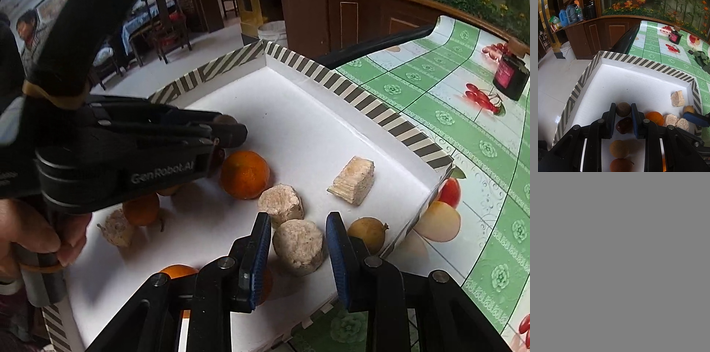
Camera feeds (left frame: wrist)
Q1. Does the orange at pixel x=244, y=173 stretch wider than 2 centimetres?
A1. yep

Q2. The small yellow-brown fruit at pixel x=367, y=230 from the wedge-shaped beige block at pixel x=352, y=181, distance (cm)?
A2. About 3.1 centimetres, straight-line.

